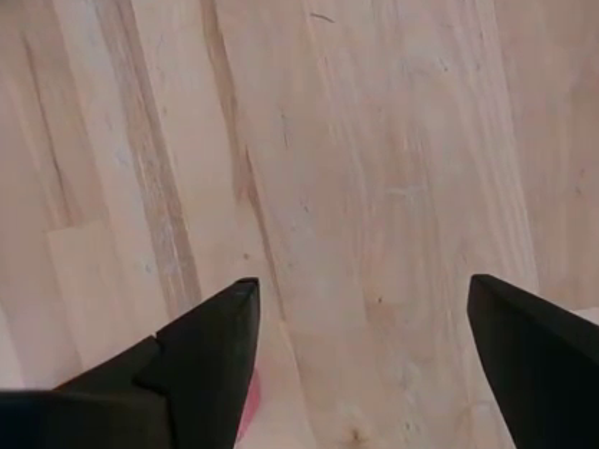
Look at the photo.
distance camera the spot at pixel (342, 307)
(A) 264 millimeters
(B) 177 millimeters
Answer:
A
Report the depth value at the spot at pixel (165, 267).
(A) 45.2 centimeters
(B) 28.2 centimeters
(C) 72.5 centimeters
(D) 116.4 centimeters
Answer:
B
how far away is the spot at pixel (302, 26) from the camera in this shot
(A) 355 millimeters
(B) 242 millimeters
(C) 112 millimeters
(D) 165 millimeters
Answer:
B
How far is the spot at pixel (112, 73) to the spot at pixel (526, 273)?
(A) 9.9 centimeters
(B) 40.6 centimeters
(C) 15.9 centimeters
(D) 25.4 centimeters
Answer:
D
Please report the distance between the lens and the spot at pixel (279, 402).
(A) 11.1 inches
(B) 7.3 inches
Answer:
A
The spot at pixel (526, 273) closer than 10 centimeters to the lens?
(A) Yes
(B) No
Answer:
B
